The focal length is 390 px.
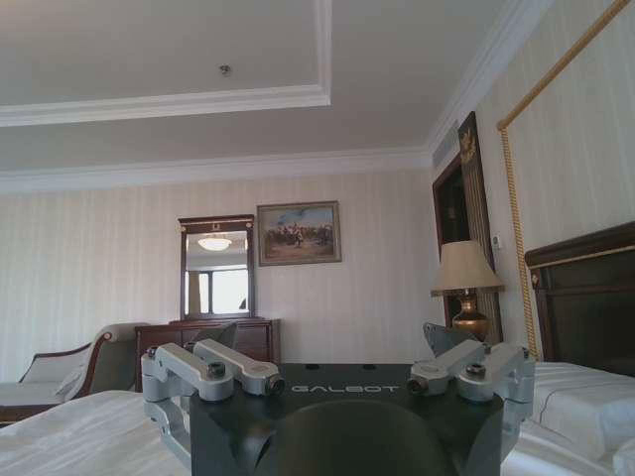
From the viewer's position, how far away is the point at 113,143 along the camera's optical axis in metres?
3.380

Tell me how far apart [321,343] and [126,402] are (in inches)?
88.07

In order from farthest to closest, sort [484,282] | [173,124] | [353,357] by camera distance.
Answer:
1. [353,357]
2. [173,124]
3. [484,282]

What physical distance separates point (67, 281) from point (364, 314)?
2873mm

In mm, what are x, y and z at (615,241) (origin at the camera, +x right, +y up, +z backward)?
(1060, -2, -1351)

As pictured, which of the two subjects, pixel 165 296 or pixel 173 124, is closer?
pixel 173 124

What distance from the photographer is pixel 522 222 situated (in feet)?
6.883

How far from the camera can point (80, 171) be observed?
3869 millimetres

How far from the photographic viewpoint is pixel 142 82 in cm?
272.1

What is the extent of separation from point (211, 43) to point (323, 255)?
6.673 feet

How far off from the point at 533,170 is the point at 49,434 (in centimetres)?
229.9

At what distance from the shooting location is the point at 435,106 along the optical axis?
3.071 m

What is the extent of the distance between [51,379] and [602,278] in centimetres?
411.4

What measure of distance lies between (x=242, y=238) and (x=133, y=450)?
2813 millimetres

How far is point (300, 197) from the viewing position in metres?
3.818

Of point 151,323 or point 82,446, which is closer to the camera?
point 82,446

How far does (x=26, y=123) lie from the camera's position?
2.956m

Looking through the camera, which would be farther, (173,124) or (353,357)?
(353,357)

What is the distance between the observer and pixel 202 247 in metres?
3.731

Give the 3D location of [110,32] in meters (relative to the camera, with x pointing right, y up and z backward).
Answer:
(-1.172, 1.209, -2.229)

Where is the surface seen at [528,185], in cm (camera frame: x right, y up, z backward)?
(112.0, 28.6, -201.3)

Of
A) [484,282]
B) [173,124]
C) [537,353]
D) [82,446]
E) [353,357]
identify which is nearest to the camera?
[82,446]

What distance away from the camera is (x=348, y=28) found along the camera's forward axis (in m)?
2.169
